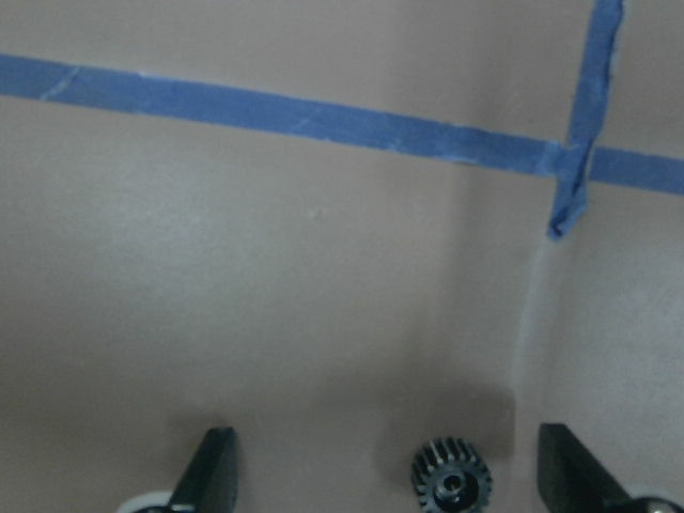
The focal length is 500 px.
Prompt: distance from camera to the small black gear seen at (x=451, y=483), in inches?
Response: Around 5.7 in

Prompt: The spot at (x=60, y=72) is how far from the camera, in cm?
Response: Around 12.7 cm

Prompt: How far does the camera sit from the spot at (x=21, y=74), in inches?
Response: Around 5.0 in

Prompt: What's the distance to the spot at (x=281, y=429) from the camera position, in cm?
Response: Around 14.4 cm

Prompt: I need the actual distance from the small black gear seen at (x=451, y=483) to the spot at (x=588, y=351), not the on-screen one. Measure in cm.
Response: Around 5.6 cm

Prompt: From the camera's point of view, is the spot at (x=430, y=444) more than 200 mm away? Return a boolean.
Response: False

